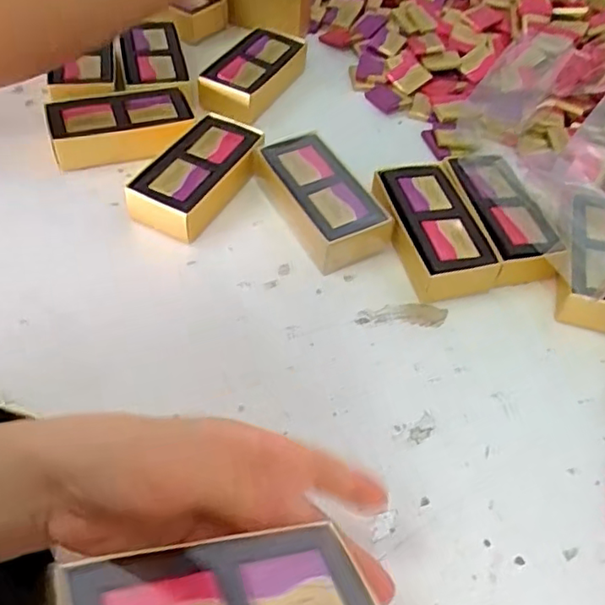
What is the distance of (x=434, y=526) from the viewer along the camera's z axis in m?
0.326

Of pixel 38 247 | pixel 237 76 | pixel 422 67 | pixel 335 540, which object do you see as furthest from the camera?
pixel 422 67

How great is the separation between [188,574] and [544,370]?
0.279m

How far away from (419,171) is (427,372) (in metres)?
0.171

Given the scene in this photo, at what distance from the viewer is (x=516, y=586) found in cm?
31.0

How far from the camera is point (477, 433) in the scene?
36.4 cm

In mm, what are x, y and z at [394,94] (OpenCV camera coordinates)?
(90, -205, 587)

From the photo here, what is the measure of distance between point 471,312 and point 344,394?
118 millimetres

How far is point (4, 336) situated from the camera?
0.383 metres

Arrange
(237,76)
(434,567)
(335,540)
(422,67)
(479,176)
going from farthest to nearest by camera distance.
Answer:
(422,67), (237,76), (479,176), (434,567), (335,540)

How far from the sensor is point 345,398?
0.372 meters

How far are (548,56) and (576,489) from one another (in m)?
0.468

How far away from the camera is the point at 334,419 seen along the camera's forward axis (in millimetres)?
362

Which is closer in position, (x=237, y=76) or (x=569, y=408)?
(x=569, y=408)

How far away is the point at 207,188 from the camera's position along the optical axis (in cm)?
43.6

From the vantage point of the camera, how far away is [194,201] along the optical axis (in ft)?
1.402

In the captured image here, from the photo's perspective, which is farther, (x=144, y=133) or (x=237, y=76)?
(x=237, y=76)

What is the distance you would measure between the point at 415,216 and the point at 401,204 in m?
0.019

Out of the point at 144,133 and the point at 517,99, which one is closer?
the point at 144,133

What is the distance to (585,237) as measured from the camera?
43.6 cm

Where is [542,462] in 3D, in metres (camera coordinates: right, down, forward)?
(0.143, 0.096, 0.355)

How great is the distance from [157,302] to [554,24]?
529mm

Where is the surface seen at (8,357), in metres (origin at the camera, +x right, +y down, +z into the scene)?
(-0.186, 0.034, 0.375)
